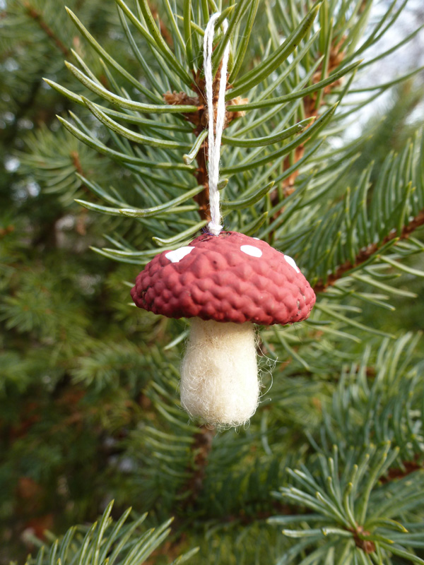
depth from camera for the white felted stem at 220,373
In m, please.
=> I'd say 0.125 m.
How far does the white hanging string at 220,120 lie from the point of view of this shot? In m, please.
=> Approximately 0.114 m.
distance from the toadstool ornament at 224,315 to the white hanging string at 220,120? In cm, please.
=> About 4.7 cm apart.
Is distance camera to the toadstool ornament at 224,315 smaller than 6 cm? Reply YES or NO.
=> NO
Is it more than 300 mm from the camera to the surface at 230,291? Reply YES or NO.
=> NO
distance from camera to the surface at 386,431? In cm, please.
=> It's 17.3 cm away.
